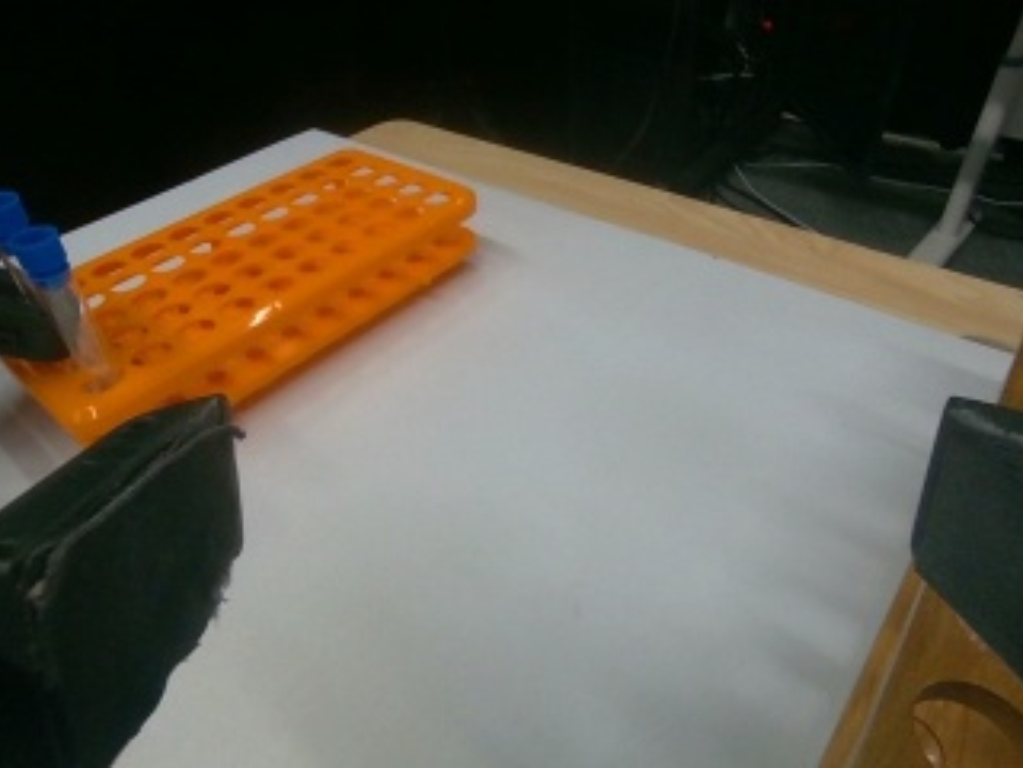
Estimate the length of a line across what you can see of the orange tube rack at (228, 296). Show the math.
Physical size ~ 24.2 cm
Edge pixels: (31, 391), (475, 195)
Size in the image = sqrt((475 - 31)**2 + (391 - 195)**2) = 485 px
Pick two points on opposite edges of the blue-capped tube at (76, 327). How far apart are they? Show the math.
Physical size ~ 7.0 cm
Edge pixels: (27, 227), (105, 384)
Size in the image = sqrt((105 - 27)**2 + (384 - 227)**2) = 175 px
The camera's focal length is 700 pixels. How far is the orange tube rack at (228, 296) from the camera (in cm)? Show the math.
Distance from the camera = focal length * physical size / size in the image = 700 * 24.2 / 485 = 34.9 cm
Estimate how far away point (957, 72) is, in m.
1.680
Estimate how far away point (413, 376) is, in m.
0.357
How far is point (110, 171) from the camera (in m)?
1.075
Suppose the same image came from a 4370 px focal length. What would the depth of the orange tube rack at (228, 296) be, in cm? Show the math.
Distance from the camera = focal length * physical size / size in the image = 4370 * 24.2 / 485 = 218.0 cm
